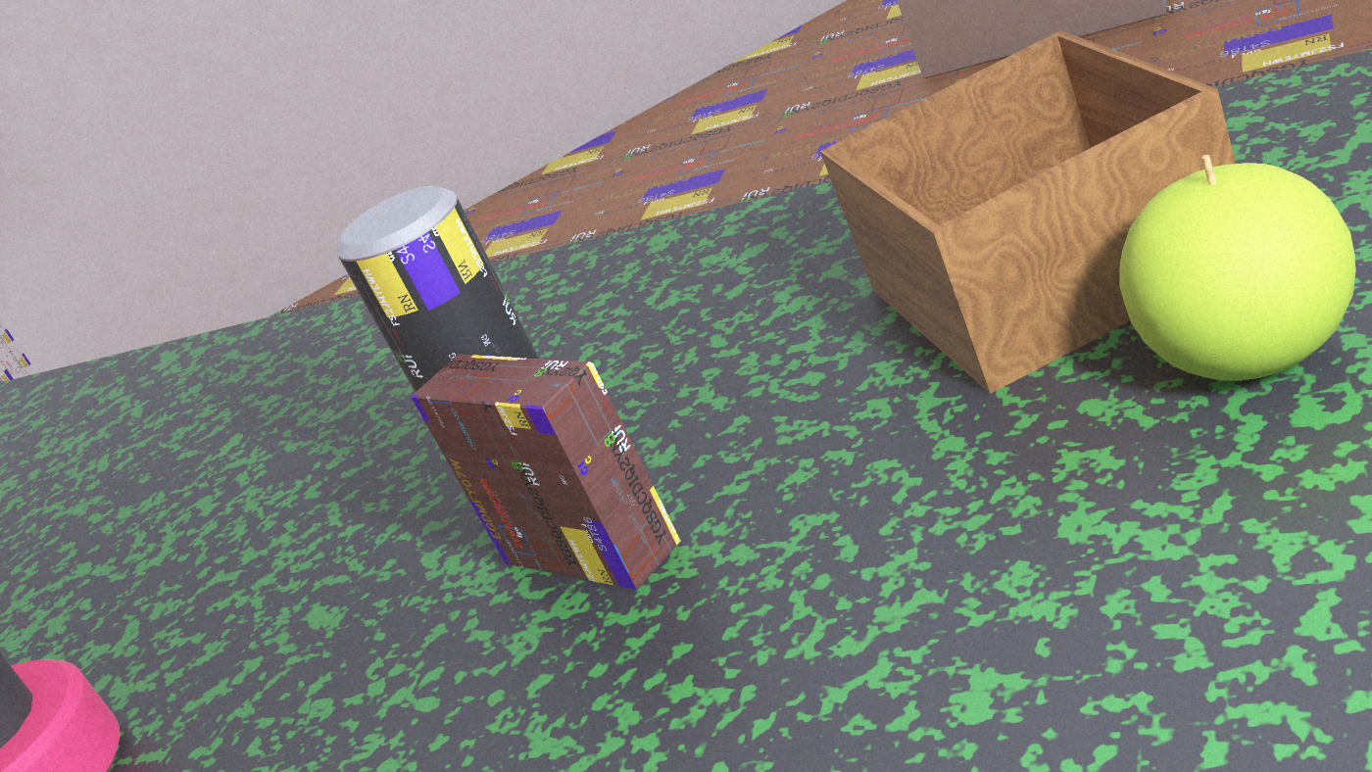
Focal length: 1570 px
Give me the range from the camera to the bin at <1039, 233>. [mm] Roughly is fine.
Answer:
Around 583 millimeters.
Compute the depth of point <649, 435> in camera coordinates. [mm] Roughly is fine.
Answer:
Around 680 millimeters.
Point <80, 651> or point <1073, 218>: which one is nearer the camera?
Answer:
Point <1073, 218>.
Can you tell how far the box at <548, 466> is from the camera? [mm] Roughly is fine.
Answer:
Around 568 millimeters.
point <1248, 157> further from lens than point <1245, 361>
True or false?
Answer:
True.
